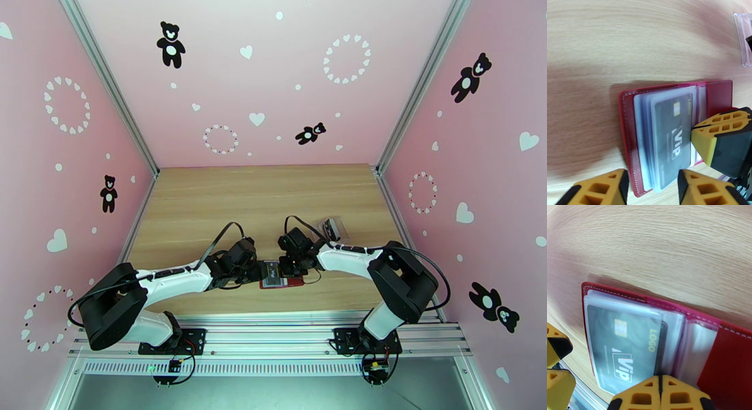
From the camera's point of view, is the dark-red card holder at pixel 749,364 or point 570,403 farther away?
I'd go with point 570,403.
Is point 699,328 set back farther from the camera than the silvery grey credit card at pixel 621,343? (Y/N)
N
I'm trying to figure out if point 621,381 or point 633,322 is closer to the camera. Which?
Going with point 633,322.
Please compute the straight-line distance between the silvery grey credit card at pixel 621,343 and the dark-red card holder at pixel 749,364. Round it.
Around 0.08 metres, point to point.
